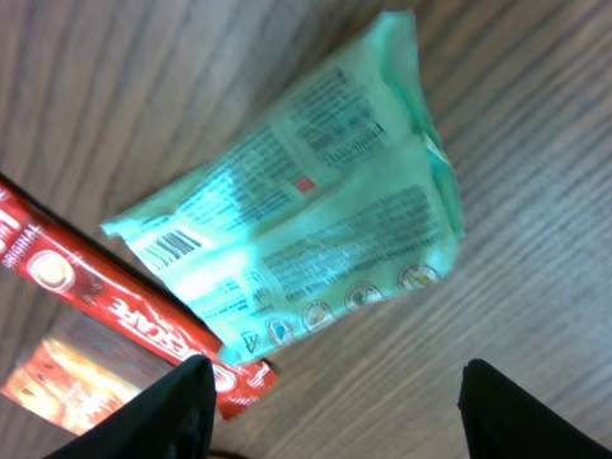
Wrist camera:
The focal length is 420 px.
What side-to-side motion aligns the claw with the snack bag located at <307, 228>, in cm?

1.1 cm to the left or so.

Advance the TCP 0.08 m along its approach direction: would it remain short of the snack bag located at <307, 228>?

no

